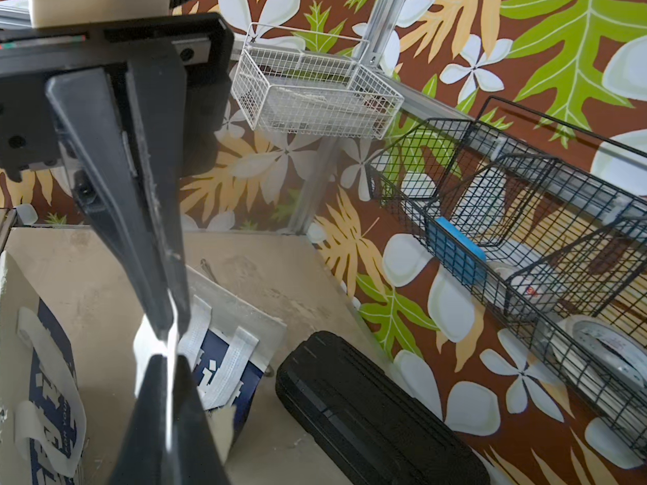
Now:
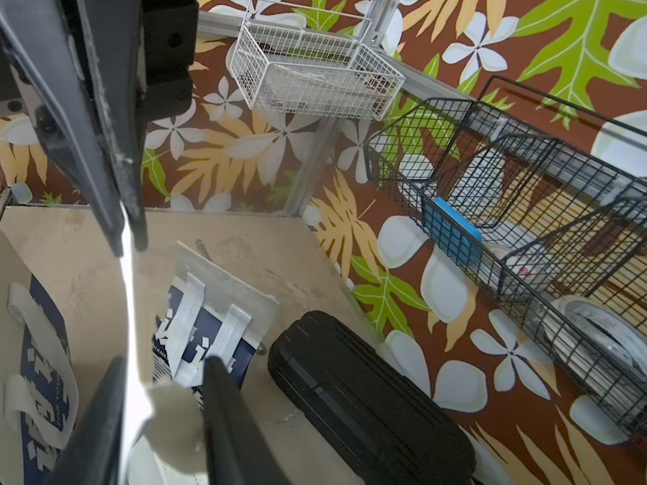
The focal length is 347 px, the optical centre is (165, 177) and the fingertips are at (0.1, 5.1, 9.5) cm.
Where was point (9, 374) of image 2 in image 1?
[19, 400]
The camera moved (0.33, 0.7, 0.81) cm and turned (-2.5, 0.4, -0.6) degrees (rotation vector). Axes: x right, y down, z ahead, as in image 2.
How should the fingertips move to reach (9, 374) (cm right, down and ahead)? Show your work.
In image 1: (19, 400)
Lens distortion: small
Corrected for the turn = (19, 400) rotated by (2.5, -0.4, 0.6) degrees = (18, 378)
Disparity in x = 18 - 9 = 9 px, too small to triangulate
Depth ≈ 28.7 cm
Right of the camera ≈ -12.9 cm
Down from the camera ≈ 15.2 cm
From the fingertips = (right, down, depth) - fingertips = (-12.9, 15.2, 28.7) - (0.1, 5.1, 9.5) = (-13.0, 10.1, 19.2) cm
If I closed now, would that point be between the fingertips? no
